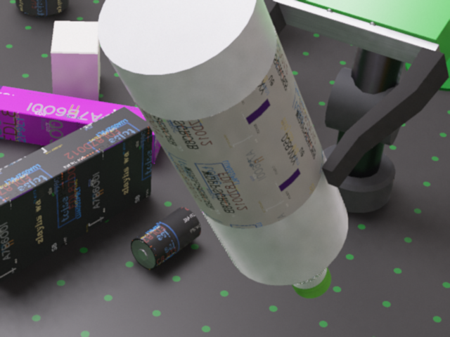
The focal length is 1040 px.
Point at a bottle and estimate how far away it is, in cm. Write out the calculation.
Location: (233, 130)
Endpoints: (176, 170), (300, 95)
Apparent span = √((300 − 176)² + (170 − 95)²) = 145 px
Physical span ≈ 8.5 cm
Depth = focal length × physical span ÷ apparent span = 1040 × 8.5 ÷ 145 = 61.0 cm
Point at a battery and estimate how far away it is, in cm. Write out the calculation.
Location: (165, 238)
Endpoints: (135, 259), (196, 216)
Apparent span = √((196 − 135)² + (259 − 216)²) = 75 px
Physical span ≈ 6.8 cm
Depth = focal length × physical span ÷ apparent span = 1040 × 6.8 ÷ 75 = 94.3 cm
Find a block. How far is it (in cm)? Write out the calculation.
Location: (76, 60)
Endpoints: (75, 22), (75, 97)
Apparent span = 97 − 22 = 75 px
Physical span ≈ 8.4 cm
Depth = focal length × physical span ÷ apparent span = 1040 × 8.4 ÷ 75 = 116.5 cm
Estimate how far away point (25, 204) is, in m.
0.900
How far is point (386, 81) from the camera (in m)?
0.963
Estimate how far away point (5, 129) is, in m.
1.080
